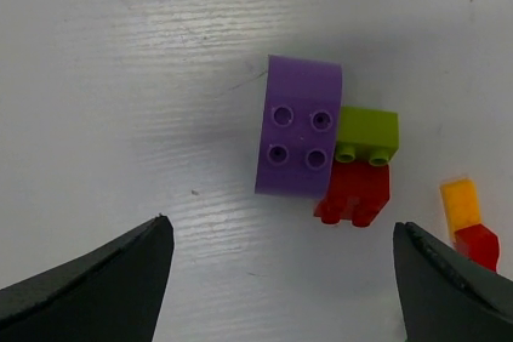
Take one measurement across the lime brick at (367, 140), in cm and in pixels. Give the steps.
Real size ~ 2.4 cm
Endpoints: (365, 160), (371, 109)
Apparent size = sqrt((371 - 365)**2 + (160 - 109)**2) = 51 px
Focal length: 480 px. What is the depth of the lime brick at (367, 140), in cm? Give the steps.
Distance from the camera = focal length * real size / apparent size = 480 * 2.4 / 51 = 22.6 cm
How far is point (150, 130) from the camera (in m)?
0.241
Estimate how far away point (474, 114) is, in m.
0.253
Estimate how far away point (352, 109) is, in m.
0.223
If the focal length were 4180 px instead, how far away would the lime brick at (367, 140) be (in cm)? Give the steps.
Distance from the camera = focal length * real size / apparent size = 4180 * 2.4 / 51 = 196.7 cm
